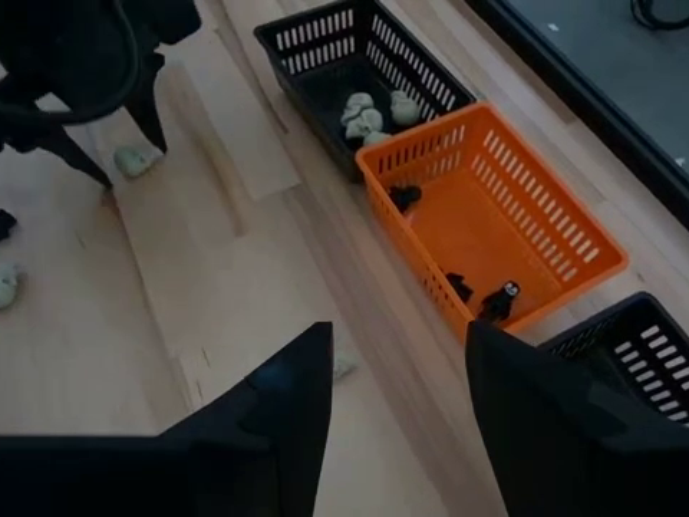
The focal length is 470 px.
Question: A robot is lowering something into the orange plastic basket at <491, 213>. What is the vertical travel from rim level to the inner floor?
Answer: 0.06 m.

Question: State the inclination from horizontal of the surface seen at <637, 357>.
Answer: 81 deg.

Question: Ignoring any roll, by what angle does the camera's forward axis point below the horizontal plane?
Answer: 61 deg.

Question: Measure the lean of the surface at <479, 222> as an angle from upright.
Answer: 89 deg.

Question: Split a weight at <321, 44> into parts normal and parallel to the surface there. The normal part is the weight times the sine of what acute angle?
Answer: 15 deg.

